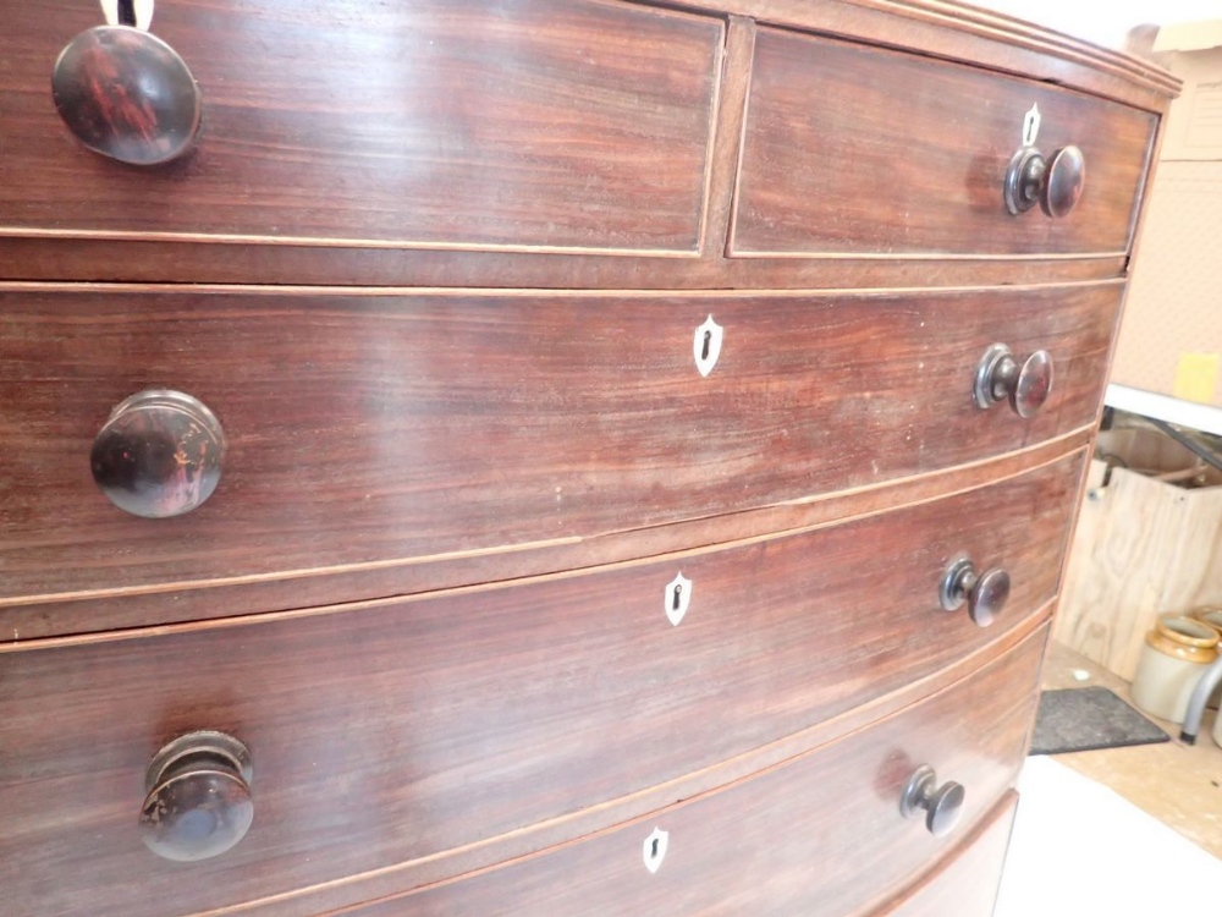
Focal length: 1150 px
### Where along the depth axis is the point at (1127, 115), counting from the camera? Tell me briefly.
Maybe 124cm.

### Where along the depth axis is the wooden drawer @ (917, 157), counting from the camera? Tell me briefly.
Maybe 104cm.

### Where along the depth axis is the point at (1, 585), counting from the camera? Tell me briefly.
Maybe 79cm.

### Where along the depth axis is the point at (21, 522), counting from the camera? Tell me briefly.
Maybe 79cm.

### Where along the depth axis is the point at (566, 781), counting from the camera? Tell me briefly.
Maybe 103cm.

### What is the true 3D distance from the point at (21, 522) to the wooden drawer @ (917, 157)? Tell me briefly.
Somewhere around 80cm.

